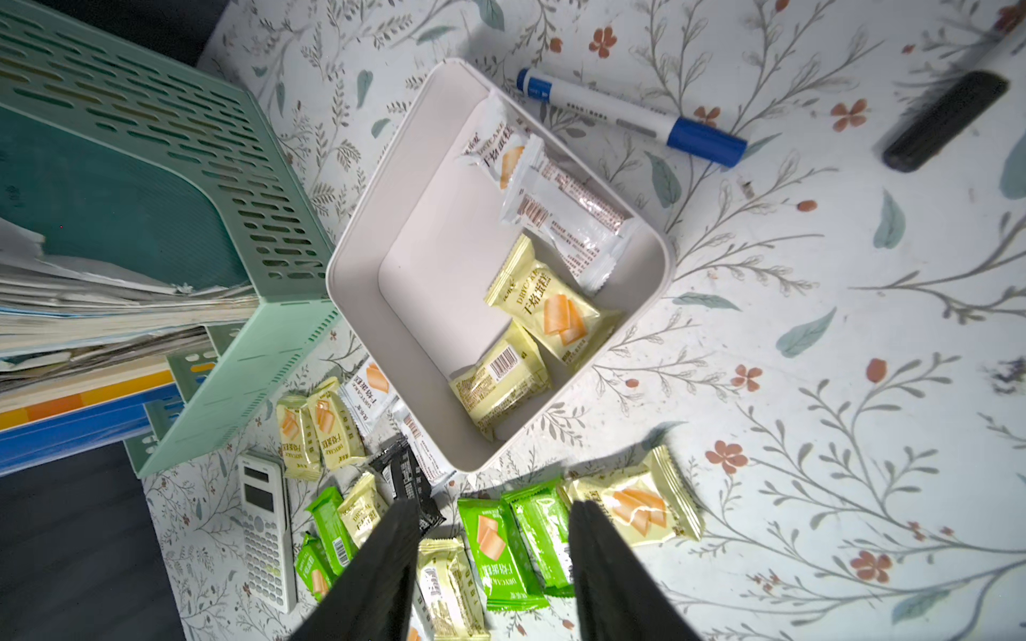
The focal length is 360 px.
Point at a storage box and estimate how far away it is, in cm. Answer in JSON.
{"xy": [422, 250], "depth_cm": 30.1}
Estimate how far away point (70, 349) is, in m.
0.276
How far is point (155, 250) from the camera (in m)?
0.238
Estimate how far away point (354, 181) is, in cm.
33.6
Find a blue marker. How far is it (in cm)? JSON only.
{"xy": [682, 134], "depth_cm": 19.9}
